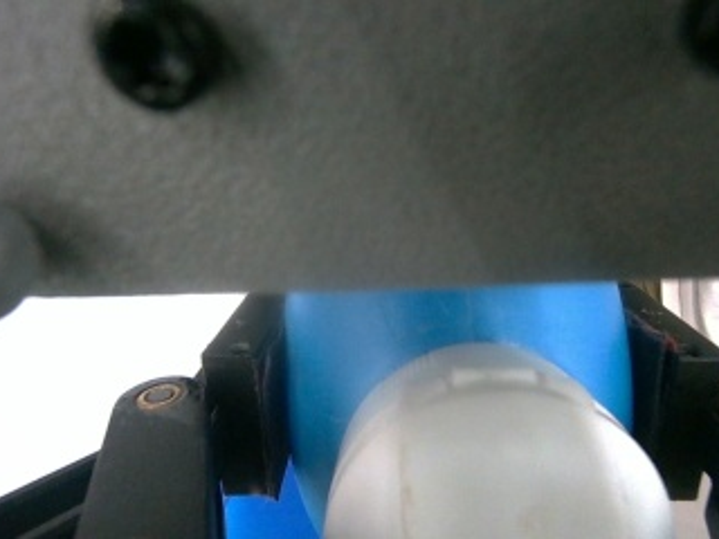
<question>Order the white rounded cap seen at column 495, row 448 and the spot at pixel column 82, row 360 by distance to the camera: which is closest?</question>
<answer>white rounded cap seen at column 495, row 448</answer>
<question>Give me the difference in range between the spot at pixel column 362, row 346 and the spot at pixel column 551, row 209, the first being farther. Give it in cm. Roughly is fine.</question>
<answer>3</answer>
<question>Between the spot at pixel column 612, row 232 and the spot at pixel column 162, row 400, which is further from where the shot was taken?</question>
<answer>spot at pixel column 162, row 400</answer>
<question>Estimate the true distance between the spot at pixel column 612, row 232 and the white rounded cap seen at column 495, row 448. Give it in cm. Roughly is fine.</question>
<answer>3</answer>
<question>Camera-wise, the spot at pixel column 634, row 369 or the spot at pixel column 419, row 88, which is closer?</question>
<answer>spot at pixel column 419, row 88</answer>
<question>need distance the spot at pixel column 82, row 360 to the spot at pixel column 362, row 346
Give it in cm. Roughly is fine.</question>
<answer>36</answer>
